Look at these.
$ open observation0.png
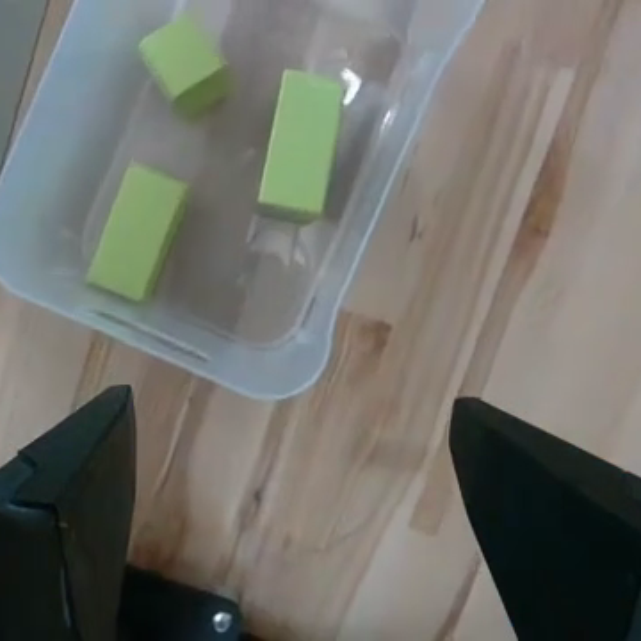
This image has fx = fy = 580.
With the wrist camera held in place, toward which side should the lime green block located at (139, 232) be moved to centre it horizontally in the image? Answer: right
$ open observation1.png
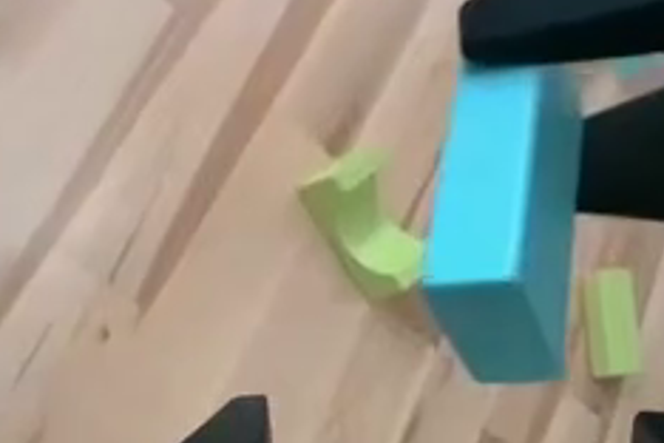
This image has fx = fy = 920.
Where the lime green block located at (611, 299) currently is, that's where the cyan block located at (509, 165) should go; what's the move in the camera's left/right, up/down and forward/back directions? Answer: 0.097 m right, 0.020 m down, 0.391 m forward
